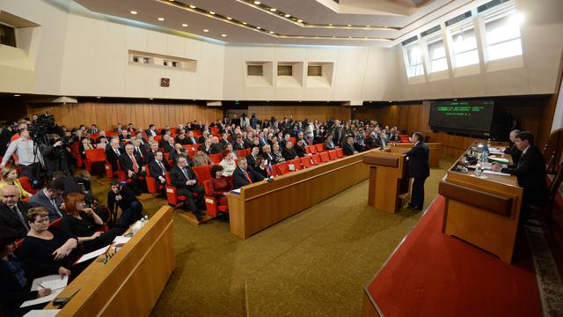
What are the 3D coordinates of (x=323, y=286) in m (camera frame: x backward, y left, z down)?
(-2.87, -0.44, 1.36)

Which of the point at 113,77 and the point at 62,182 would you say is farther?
the point at 113,77

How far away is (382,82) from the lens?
49.0 feet

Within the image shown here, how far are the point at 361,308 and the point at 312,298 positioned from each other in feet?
1.53

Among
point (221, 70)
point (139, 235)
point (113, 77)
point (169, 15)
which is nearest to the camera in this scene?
point (139, 235)

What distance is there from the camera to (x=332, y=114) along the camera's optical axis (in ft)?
55.4

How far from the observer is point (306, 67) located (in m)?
14.3

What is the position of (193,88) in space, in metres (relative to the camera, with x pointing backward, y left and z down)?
(-12.74, 4.18, -3.30)

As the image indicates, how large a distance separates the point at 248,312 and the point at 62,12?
10306 mm

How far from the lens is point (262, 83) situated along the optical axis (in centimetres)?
1445

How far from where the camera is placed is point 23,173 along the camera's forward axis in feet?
16.2

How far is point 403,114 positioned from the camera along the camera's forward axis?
15469 mm

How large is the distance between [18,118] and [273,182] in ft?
38.1

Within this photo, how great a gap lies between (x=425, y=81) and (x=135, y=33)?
12534mm

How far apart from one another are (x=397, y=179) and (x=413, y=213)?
0.73m

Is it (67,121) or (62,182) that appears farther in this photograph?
(67,121)

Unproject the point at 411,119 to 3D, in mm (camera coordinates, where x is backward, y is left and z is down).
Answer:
(-14891, -7162, -2161)

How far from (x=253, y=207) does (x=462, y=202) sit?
2659 mm

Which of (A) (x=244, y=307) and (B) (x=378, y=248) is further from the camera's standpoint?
(B) (x=378, y=248)

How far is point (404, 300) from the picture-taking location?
2051 mm

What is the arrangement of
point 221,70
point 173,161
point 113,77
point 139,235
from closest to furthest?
point 139,235
point 173,161
point 113,77
point 221,70

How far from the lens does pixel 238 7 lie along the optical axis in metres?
7.79

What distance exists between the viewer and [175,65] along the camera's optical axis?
1240cm
